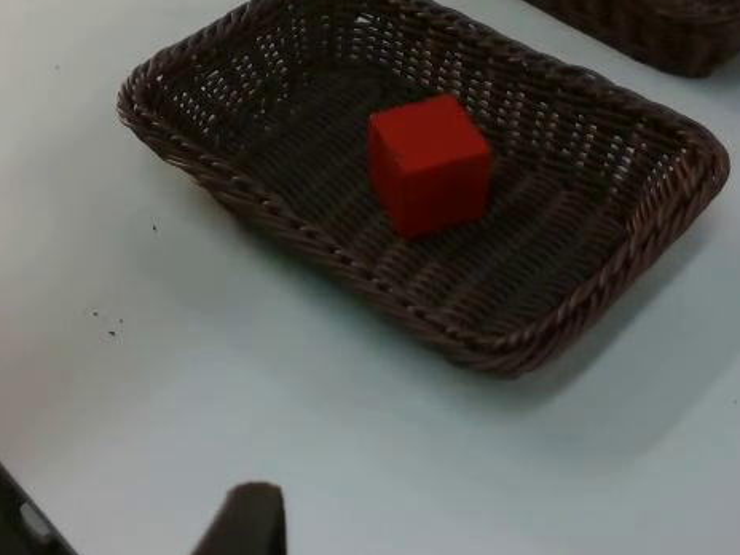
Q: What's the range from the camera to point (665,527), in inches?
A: 17 inches
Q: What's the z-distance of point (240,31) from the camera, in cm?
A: 58 centimeters
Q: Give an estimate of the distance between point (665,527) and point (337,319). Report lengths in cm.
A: 19 centimeters
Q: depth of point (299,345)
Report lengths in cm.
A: 50 centimeters
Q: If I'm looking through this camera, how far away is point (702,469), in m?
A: 0.45 meters
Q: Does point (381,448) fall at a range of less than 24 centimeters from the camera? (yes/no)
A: no
